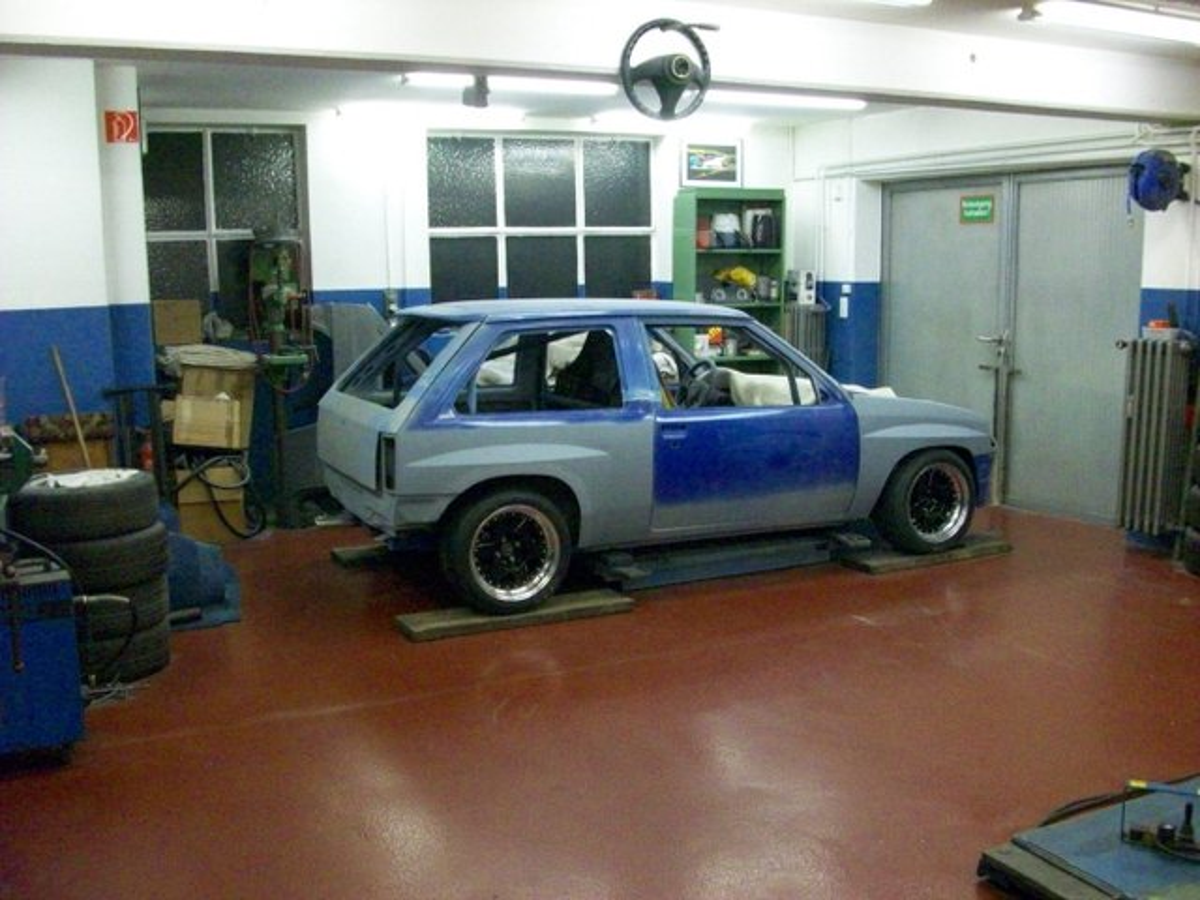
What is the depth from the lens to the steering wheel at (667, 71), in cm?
442.0
